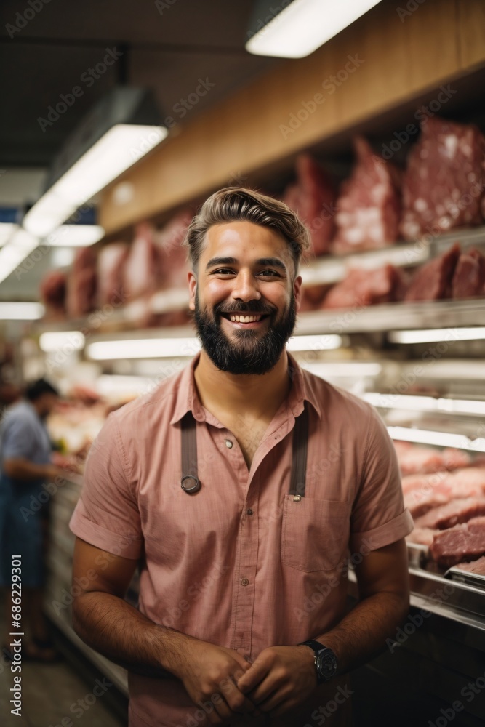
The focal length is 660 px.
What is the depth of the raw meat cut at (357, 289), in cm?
320.3
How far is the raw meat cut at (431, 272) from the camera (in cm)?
279.3
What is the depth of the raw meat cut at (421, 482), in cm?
270.1
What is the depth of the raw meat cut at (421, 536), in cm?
233.8
